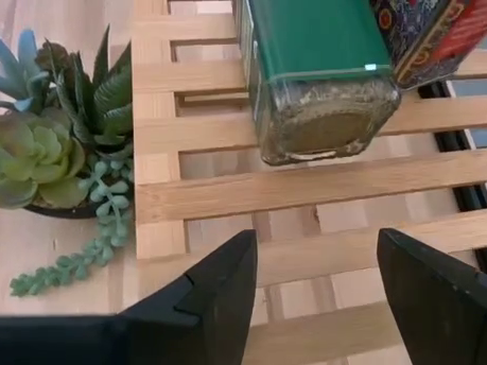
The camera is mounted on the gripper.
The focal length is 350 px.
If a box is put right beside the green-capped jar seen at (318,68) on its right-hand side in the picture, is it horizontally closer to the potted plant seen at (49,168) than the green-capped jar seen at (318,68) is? No
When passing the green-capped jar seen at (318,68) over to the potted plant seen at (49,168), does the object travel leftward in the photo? Yes
